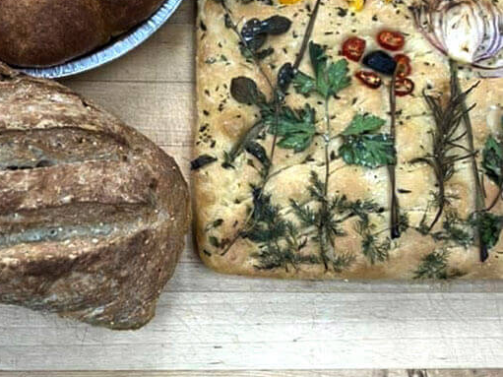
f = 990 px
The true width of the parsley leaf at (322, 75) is 40 mm.
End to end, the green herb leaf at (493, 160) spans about 34 mm.
